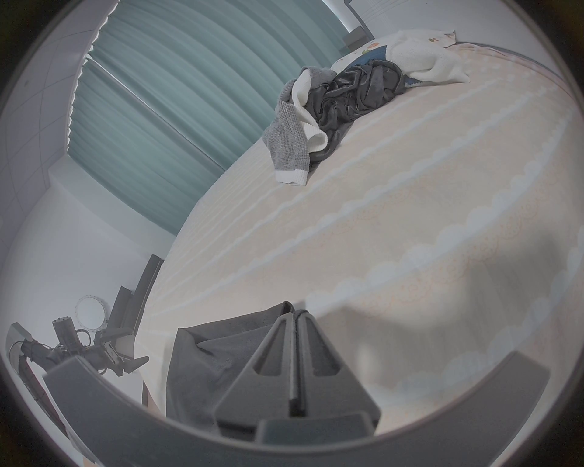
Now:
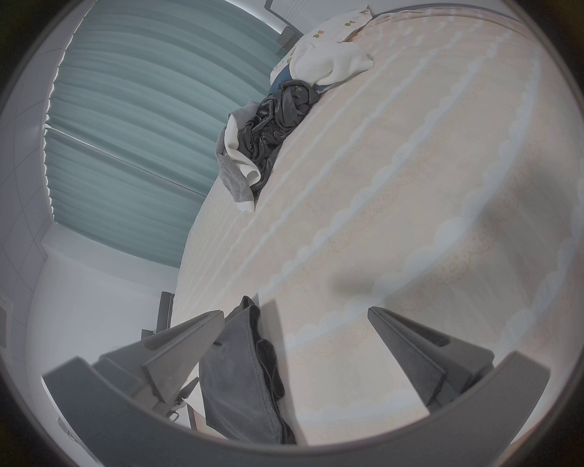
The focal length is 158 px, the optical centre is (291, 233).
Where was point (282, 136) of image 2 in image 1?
[356, 113]
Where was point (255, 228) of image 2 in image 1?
[309, 204]
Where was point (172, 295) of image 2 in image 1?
[161, 260]
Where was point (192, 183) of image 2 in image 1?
[215, 153]
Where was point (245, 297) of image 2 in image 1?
[285, 303]
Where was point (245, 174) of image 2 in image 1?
[309, 136]
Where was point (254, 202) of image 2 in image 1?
[308, 173]
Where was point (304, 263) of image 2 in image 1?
[422, 271]
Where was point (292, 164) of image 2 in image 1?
[378, 140]
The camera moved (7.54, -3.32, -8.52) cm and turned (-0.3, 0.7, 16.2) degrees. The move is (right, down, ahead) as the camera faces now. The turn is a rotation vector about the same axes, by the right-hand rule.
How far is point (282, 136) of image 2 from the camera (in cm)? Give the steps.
In image 1: (356, 113)
Lens distortion: too large to triangulate
Depth ≈ 33.6 cm
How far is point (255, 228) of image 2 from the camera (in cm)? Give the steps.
In image 1: (309, 204)
Lens distortion: small
Corrected for the turn = (309, 204) rotated by (0.3, -0.7, -16.2) degrees = (298, 200)
Shift in x = 298 - 255 = 43 px
Pixels from centre = 298 - 291 = 7 px
Depth = (focal length * move right - pixels from centre * move ahead) / shift = (158 * 7.54 - 7 * (-8.52)) / 43 = (1191.32 - (-59.64)) / 43 = 1250.96 / 43 = 29.1 cm
